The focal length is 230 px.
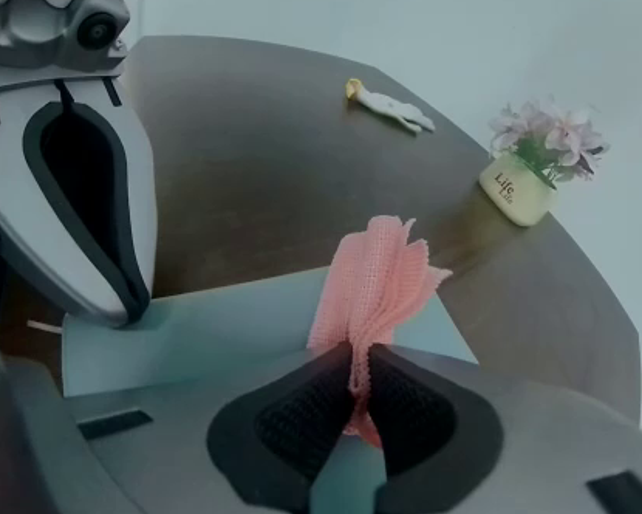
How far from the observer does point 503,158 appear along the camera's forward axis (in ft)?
0.95

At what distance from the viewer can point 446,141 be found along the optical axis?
16.71 inches

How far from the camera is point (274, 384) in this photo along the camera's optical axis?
7.1cm

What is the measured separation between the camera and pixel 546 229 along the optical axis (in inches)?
13.11

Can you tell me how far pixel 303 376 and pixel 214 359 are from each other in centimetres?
5.5

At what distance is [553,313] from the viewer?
0.20 meters

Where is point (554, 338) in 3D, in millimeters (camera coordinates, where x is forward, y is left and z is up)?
(179, -248, -100)

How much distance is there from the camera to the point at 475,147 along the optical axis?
1.583 ft

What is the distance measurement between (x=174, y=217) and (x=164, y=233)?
0.01 metres

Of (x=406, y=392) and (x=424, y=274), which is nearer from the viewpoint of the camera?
(x=406, y=392)

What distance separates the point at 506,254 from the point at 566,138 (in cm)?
16.8

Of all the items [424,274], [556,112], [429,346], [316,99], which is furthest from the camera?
[316,99]

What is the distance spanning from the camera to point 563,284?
24.4 centimetres

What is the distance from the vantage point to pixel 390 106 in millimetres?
424

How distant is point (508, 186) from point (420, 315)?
0.971 feet

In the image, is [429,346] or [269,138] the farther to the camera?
[269,138]

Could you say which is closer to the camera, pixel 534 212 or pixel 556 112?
pixel 556 112

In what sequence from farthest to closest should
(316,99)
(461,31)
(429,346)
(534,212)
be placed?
(461,31)
(316,99)
(534,212)
(429,346)

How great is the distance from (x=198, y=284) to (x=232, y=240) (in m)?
0.04

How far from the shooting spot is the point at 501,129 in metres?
0.26

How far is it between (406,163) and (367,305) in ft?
0.86

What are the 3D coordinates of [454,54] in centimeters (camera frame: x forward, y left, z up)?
(48.6, -39.0, 61.3)

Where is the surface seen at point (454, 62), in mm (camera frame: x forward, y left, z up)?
(498, -392, 589)
